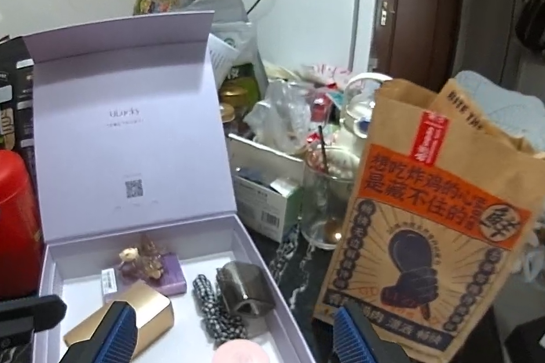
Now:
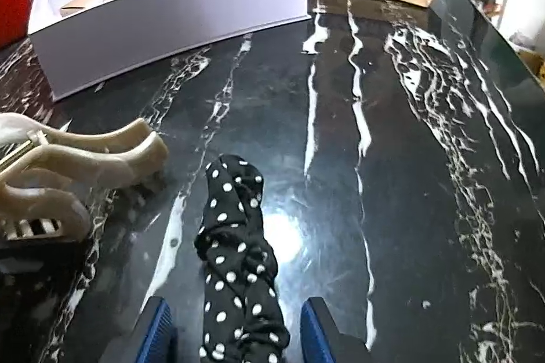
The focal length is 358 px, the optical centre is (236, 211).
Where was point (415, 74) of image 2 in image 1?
out of view
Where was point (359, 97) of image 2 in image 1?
out of view
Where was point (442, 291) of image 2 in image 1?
out of view
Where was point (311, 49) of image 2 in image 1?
out of view
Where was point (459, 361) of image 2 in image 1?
out of view
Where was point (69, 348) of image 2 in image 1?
out of view
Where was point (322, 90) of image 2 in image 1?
out of view
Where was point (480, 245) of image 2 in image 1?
out of view
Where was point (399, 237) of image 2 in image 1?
out of view
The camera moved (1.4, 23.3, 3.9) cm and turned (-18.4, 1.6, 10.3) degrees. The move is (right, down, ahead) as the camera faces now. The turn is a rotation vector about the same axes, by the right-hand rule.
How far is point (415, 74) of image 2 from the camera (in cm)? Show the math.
In image 1: out of view, so can't triangulate
Depth ≈ 21.7 cm
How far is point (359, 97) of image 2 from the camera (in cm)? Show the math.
In image 1: out of view, so can't triangulate
Depth ≈ 20.2 cm
